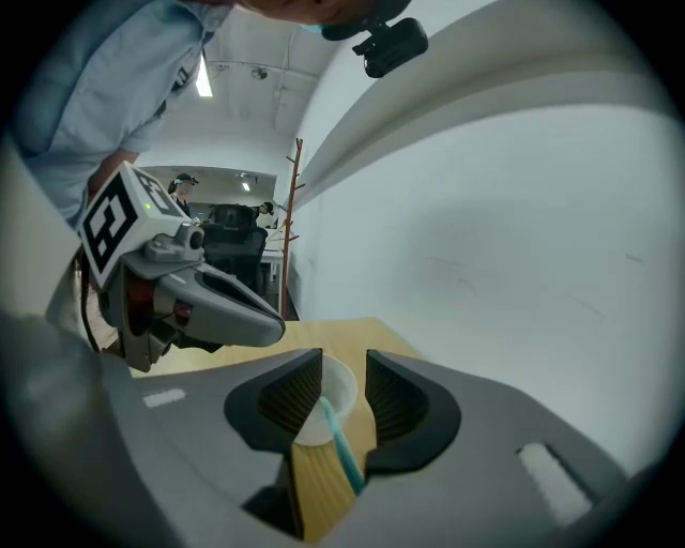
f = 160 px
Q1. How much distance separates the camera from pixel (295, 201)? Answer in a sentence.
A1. Along the camera's viewing axis, pixel (295, 201) is 2.26 m out.

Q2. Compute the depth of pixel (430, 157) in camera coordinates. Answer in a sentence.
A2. Relative to the camera, pixel (430, 157) sits at a depth of 0.34 m.

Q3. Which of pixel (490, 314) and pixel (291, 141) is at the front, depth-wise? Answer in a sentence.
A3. Of pixel (490, 314) and pixel (291, 141), the shallower in depth is pixel (490, 314).

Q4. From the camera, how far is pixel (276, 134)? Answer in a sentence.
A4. By my estimate, pixel (276, 134) is 2.76 m from the camera.

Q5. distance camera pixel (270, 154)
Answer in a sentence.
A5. The distance between the lens and pixel (270, 154) is 2.81 m.

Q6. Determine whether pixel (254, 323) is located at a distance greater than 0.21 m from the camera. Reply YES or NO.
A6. NO.

